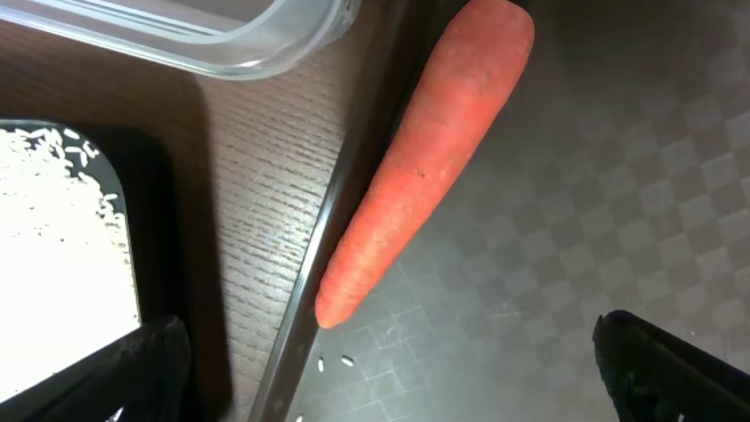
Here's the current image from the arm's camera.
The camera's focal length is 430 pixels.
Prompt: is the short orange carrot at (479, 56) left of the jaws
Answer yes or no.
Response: no

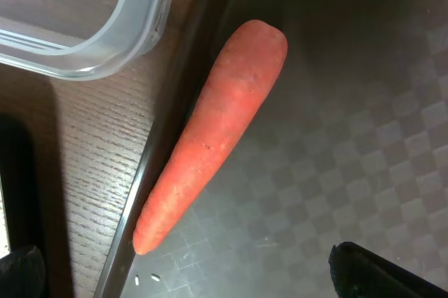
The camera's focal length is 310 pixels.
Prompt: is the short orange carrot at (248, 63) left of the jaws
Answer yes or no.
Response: no

